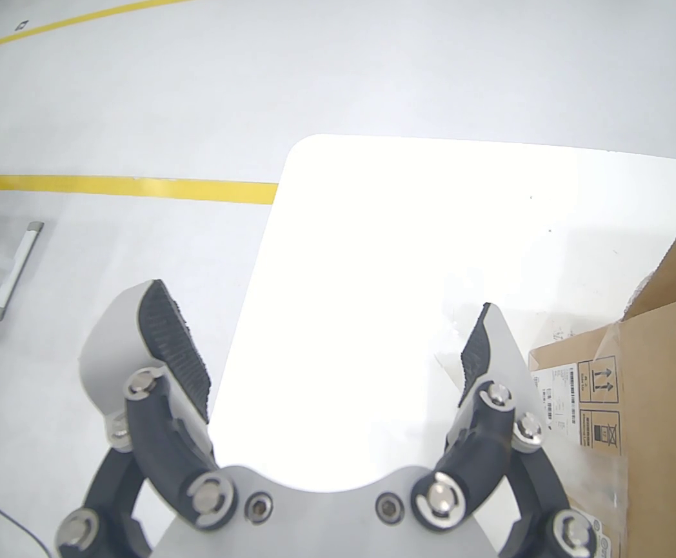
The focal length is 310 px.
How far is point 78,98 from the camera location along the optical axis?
164.1 centimetres

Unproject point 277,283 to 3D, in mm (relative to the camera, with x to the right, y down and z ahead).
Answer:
(-85, 6, 435)

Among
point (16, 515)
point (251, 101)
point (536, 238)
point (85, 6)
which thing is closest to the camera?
point (536, 238)

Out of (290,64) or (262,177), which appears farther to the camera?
(290,64)

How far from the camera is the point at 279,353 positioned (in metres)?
0.40

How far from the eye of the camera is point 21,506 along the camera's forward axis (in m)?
0.93

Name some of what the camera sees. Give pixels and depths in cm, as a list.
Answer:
- box (647, 398): 16.3 cm

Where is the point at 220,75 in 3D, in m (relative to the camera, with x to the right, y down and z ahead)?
(-0.588, -1.021, 1.527)

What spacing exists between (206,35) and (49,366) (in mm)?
1826

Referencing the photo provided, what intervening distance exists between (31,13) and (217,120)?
97.66 inches

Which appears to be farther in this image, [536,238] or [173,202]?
[173,202]

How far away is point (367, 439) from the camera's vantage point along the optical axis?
1.149ft

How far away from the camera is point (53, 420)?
1.03m

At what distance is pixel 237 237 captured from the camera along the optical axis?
119.2 centimetres

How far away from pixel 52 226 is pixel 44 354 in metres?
0.61

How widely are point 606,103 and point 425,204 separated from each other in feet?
4.44

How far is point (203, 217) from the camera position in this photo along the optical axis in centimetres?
124.4

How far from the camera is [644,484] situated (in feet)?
0.49
